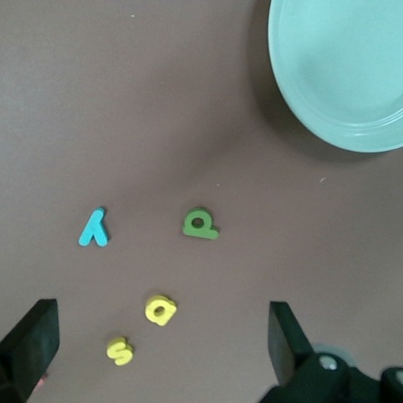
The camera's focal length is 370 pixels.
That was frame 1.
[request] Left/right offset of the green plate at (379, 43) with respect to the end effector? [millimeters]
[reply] Around 173 millimeters to the right.
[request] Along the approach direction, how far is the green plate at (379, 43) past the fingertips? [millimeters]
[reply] Something like 165 millimeters.
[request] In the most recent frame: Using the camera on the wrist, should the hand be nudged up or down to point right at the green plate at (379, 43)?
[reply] Move the hand up.
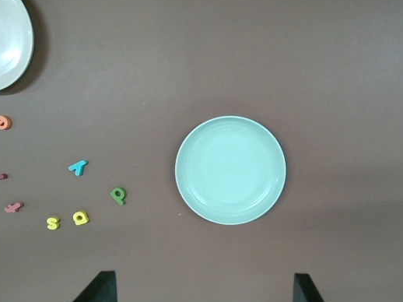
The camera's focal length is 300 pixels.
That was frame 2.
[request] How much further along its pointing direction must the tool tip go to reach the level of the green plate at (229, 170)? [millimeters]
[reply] Something like 399 millimeters.
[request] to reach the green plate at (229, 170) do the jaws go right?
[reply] yep
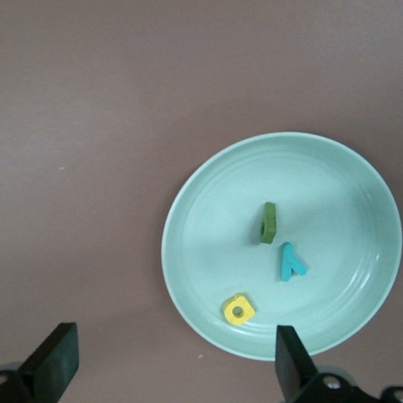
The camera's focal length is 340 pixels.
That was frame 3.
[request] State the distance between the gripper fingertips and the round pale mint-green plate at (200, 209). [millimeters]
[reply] Estimated at 137 millimeters.
